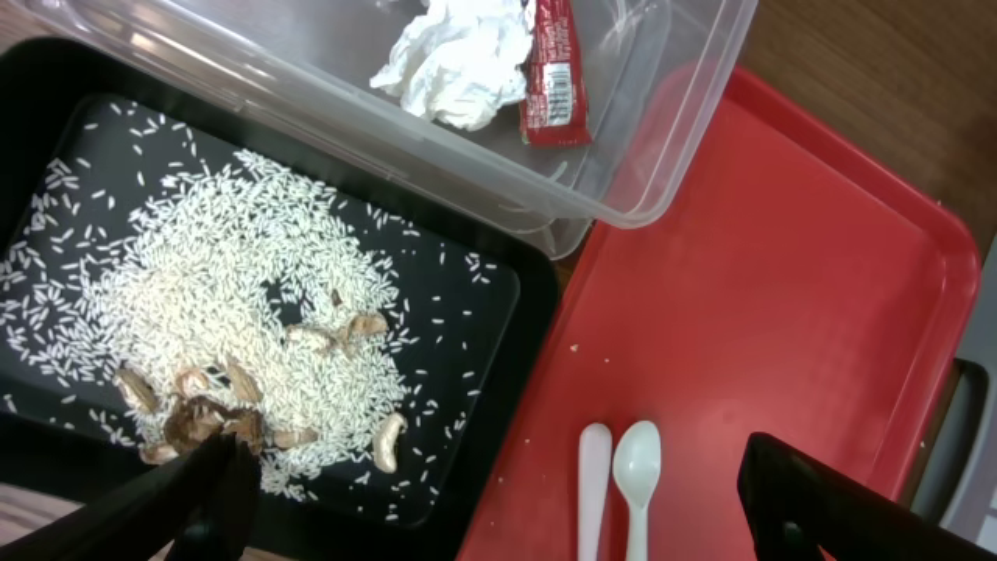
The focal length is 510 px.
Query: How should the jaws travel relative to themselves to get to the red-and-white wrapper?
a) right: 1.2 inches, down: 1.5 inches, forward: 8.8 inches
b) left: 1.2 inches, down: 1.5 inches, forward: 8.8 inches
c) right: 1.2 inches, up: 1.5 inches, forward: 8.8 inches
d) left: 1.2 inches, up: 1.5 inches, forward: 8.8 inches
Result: c) right: 1.2 inches, up: 1.5 inches, forward: 8.8 inches
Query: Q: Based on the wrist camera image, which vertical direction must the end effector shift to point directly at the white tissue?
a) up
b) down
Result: a) up
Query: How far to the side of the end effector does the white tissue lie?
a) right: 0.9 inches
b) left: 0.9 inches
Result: b) left: 0.9 inches
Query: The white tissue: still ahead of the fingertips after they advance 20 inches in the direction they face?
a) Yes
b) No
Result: b) No
